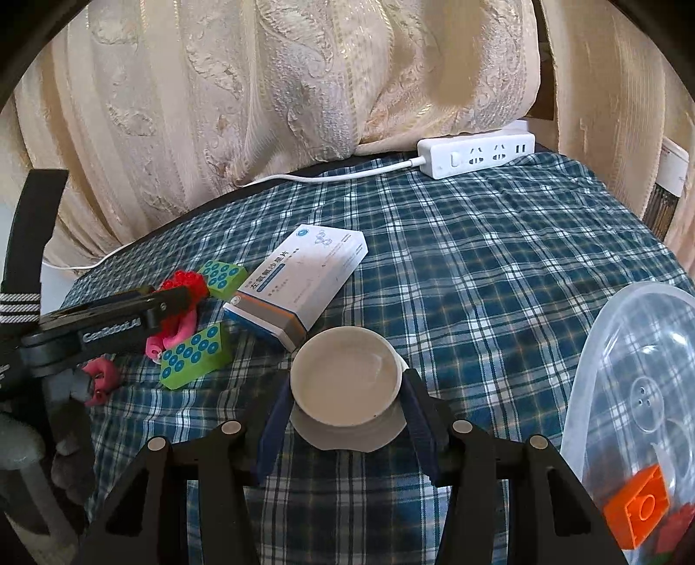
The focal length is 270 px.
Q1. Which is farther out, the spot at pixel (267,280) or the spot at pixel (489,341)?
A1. the spot at pixel (267,280)

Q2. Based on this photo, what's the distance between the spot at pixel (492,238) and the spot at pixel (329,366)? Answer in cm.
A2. roughly 16.3 centimetres

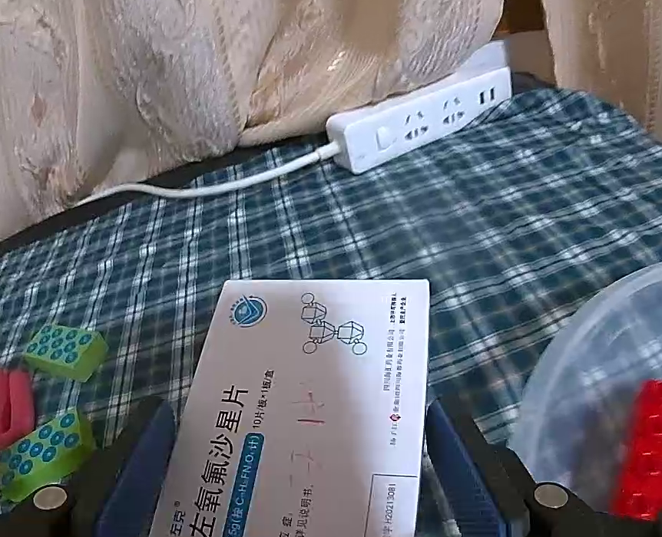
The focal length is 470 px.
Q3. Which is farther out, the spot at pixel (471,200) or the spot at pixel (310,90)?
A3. the spot at pixel (310,90)

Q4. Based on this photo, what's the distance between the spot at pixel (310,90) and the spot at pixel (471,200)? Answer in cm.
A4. roughly 18.8 centimetres

